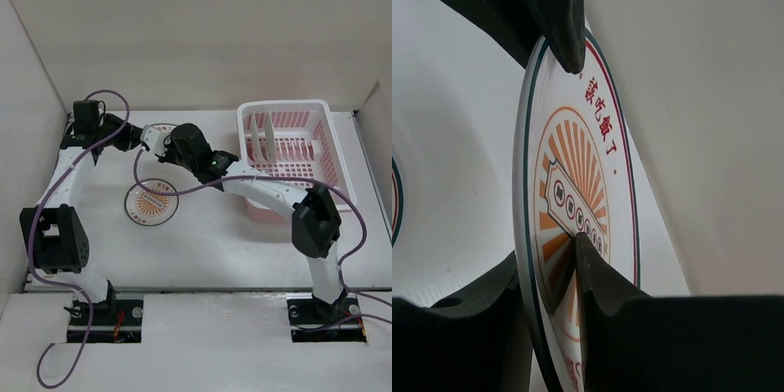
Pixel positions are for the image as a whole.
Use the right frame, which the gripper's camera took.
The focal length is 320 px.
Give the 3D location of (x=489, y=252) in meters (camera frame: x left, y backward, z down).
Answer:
(0.102, -0.328, 0.059)

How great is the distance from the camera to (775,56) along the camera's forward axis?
35.5 cm

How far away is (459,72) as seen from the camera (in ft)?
1.068

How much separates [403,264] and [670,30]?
40.1cm

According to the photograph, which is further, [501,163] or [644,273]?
[644,273]

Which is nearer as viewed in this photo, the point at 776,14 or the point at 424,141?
the point at 424,141

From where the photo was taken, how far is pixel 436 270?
0.290m

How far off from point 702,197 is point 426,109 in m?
0.386

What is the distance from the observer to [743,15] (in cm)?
35.6

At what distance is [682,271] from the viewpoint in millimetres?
570

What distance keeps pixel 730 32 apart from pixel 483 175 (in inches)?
12.49

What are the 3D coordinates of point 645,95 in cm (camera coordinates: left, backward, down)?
(-8.3, -47.3, -14.6)

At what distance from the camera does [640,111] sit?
1.609 ft

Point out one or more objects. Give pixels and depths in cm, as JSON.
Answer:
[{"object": "upright sunburst plate", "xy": [577, 188], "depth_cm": 15.6}]

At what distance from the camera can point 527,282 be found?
0.086 meters

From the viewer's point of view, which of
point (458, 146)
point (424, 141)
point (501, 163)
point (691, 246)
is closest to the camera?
point (424, 141)

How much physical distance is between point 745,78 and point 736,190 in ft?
0.482

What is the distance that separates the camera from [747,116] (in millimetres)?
400
